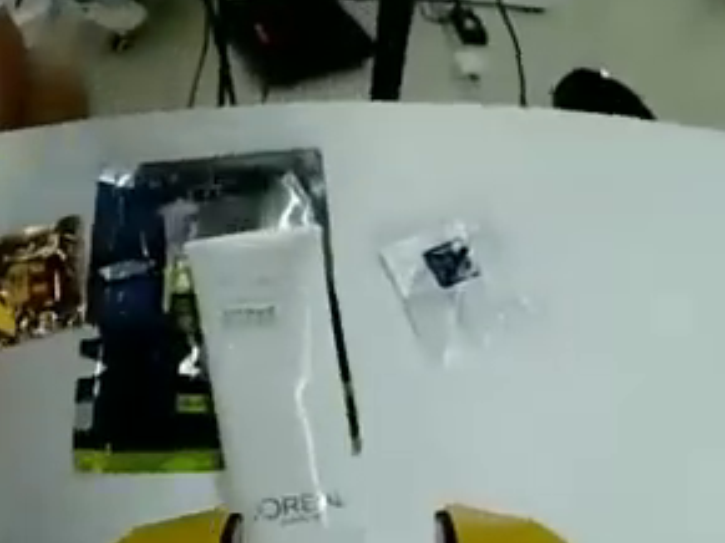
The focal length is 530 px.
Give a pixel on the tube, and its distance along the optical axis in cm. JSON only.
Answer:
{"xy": [282, 409], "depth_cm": 19.3}

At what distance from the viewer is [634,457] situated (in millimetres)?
204

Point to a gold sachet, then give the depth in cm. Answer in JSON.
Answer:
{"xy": [31, 275], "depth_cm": 21.9}

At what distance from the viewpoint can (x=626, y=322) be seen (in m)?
0.240

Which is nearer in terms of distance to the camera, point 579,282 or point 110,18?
point 579,282

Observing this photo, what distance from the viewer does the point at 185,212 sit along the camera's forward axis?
24.5 cm

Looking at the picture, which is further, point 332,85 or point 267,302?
point 332,85

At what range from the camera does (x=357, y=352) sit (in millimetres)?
219

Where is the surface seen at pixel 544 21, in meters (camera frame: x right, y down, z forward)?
(0.676, -0.923, 1.705)

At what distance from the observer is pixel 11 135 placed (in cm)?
26.9

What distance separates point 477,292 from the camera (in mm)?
239

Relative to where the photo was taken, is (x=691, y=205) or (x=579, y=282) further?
(x=691, y=205)

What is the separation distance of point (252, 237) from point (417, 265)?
7.7 centimetres

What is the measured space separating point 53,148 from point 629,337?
1.083 feet

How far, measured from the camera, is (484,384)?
217 mm

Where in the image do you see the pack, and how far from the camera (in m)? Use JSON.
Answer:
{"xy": [148, 322], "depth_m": 0.214}

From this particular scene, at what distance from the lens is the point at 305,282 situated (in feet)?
0.756

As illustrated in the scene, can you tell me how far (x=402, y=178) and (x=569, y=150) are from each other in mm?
111

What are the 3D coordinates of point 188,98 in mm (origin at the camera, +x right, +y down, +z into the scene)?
(-454, -459, 1281)

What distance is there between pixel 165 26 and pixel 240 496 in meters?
1.647
